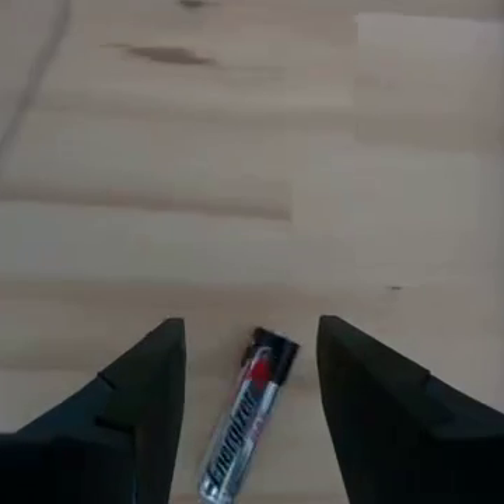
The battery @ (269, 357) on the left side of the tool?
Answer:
no
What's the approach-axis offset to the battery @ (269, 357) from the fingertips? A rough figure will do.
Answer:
2 cm
